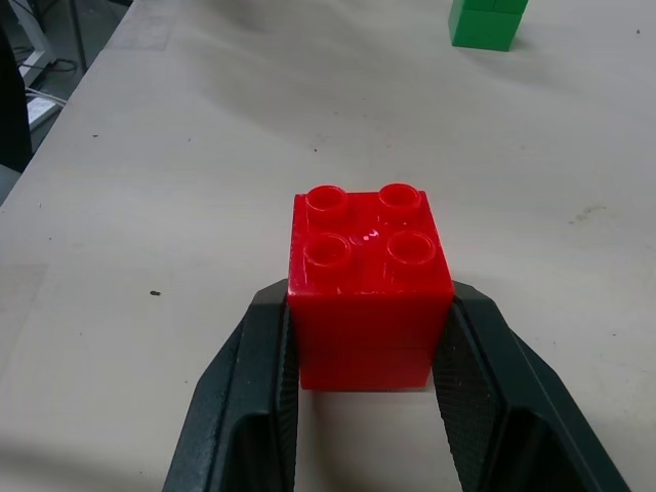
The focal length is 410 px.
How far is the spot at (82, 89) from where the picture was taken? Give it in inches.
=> It's about 7.0 inches away.
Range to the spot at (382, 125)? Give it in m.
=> Roughly 0.166 metres.
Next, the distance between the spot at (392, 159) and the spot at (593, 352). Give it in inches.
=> I get 3.5 inches.
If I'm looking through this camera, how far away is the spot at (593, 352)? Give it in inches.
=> It's about 4.2 inches away.
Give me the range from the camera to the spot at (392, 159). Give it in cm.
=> Roughly 15.3 centimetres.
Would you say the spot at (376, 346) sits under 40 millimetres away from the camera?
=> no
